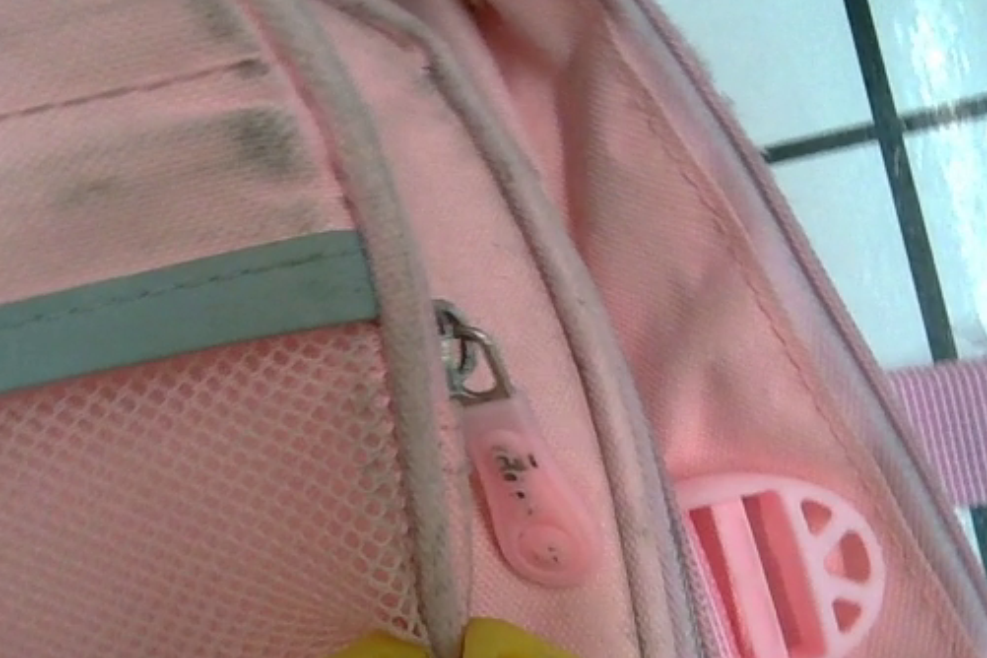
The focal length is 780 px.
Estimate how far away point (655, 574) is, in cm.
10.5
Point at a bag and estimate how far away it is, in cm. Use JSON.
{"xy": [150, 184], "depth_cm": 9.9}
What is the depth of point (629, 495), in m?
0.105
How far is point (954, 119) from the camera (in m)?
0.140
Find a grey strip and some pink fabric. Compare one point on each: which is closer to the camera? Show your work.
Grey strip: at (308, 282), depth ≈ 9.4 cm
Pink fabric: at (984, 416), depth ≈ 13.4 cm
Depths: 9.4 < 13.4
Answer: grey strip
